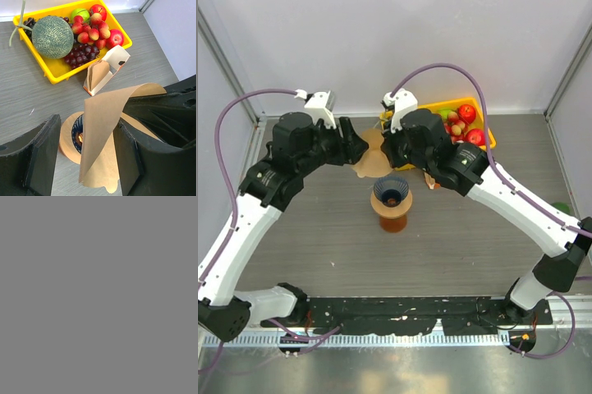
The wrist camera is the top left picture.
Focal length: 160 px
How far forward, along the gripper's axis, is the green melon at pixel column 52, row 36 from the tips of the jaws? About 31 cm along the axis.
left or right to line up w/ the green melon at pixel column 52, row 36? Pretty sure it's left.
